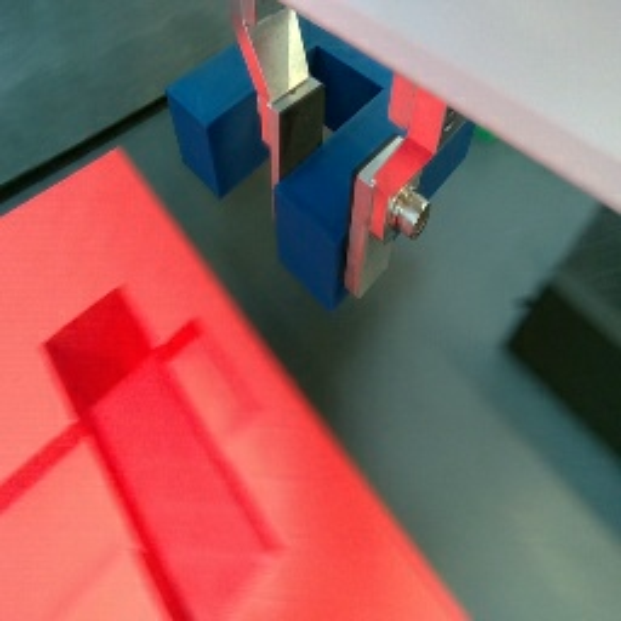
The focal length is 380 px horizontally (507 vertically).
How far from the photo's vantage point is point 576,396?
7.46 inches

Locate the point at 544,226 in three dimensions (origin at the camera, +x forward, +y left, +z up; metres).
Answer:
(0.256, -0.165, 0.044)

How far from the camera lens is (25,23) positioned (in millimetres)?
249

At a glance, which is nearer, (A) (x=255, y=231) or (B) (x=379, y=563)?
(B) (x=379, y=563)

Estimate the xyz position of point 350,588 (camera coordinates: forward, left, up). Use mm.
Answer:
(113, -14, -62)

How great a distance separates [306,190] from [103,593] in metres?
0.121

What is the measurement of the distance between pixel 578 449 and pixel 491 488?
0.167 ft

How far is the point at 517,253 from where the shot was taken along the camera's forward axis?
0.245 meters

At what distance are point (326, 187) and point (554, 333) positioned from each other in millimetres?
126

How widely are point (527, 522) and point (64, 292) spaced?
8.59 inches

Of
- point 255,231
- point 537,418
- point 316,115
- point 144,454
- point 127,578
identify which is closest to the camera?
point 127,578

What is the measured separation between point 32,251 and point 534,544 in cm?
24.5

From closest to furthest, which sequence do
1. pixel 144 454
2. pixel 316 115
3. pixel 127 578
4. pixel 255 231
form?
1. pixel 127 578
2. pixel 316 115
3. pixel 144 454
4. pixel 255 231

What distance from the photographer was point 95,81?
0.272 meters

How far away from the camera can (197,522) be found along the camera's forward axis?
16.3cm

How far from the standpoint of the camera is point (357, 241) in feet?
0.434

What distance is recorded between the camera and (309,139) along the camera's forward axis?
0.160m

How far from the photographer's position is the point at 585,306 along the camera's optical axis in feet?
0.548

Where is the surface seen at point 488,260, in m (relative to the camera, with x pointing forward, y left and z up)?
(0.242, -0.119, 0.025)

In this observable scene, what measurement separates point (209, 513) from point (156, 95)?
24.4 cm

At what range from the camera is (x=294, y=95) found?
0.475ft

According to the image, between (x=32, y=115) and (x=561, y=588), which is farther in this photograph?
(x=32, y=115)
